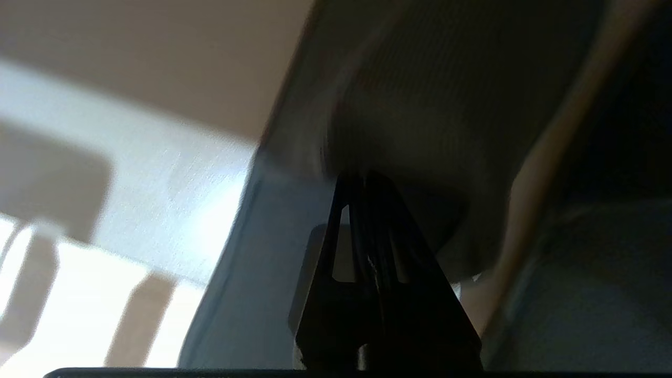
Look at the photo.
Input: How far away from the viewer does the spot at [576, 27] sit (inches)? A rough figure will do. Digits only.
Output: 5
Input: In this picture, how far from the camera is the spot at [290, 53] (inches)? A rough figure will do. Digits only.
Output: 6
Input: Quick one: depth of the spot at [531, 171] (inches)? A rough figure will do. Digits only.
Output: 6
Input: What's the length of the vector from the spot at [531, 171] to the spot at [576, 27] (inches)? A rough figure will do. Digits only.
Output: 2
